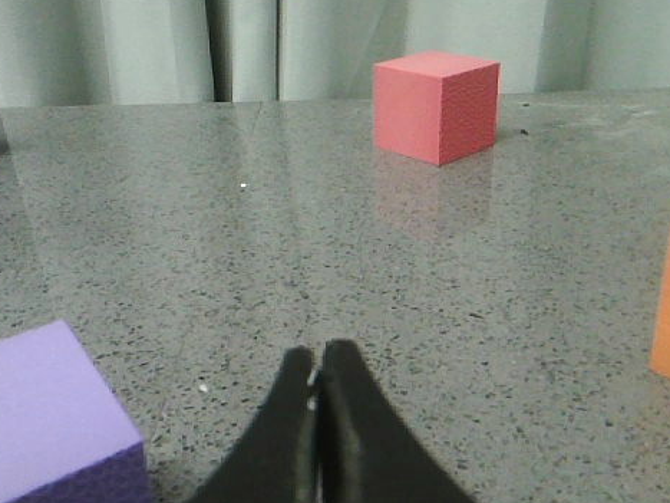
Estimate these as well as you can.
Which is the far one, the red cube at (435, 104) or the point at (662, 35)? The point at (662, 35)
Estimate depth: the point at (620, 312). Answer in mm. 304 millimetres
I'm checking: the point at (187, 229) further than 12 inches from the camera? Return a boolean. True
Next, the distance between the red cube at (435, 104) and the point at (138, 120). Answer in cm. 26.1 centimetres
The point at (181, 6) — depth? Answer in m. 0.583 metres
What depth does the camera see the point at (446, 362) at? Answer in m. 0.276 metres
